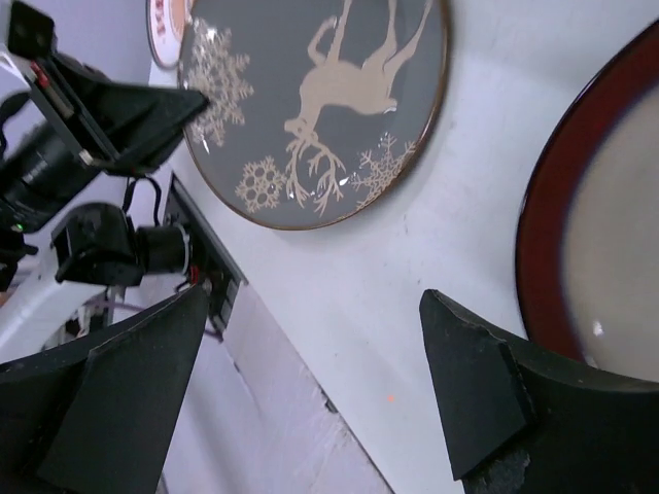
Q1. How far from the surface at 469,277 is the dark red plate at 603,205 (m)? Reply in plain English. (Use "NOT_FOUND" if it's out of view.)
A1. The real-world distance between the dark red plate at 603,205 and the surface at 469,277 is approximately 0.073 metres.

Q2. What's the depth of the surface at 344,181 in this frame (m)? Reply in plain English.
A2. The camera is separated from the surface at 344,181 by 0.272 metres.

